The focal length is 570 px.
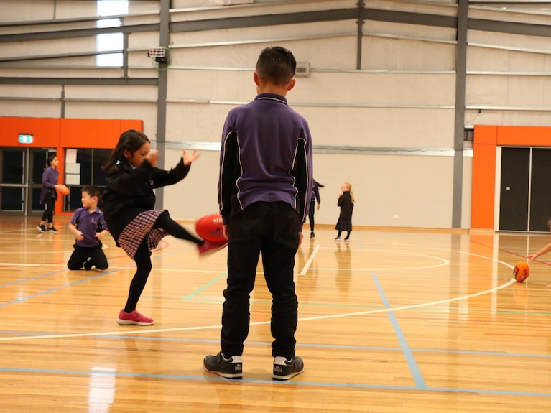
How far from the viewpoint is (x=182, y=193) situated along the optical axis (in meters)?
18.5

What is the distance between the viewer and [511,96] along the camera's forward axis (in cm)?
1752

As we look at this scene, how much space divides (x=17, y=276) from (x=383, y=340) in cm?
437

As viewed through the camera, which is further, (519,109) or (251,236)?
(519,109)

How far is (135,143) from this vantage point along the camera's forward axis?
3903 mm

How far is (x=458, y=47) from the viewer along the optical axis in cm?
1753

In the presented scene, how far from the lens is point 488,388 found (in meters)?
2.81

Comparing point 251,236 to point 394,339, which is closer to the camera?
point 251,236

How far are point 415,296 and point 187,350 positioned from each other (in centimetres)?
298

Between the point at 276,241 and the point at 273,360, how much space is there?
768 mm

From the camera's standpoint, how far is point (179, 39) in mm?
18500

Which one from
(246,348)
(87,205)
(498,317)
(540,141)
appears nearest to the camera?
(246,348)

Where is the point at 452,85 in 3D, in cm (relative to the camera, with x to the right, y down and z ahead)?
(547, -375, 1761)

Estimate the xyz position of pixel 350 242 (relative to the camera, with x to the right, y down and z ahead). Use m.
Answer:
(1.66, 0.80, 12.72)

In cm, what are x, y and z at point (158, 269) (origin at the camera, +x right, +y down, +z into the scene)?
(-150, 81, 737)

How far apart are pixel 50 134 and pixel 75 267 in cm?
1304

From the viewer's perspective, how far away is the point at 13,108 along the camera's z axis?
19.0 metres

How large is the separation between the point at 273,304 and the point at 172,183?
137 centimetres

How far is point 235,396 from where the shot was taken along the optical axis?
2608mm

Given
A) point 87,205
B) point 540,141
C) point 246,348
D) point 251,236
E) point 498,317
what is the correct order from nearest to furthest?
point 251,236 < point 246,348 < point 498,317 < point 87,205 < point 540,141

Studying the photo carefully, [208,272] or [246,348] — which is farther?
[208,272]

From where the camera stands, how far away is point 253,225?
9.14 ft

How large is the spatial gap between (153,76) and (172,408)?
17201 mm
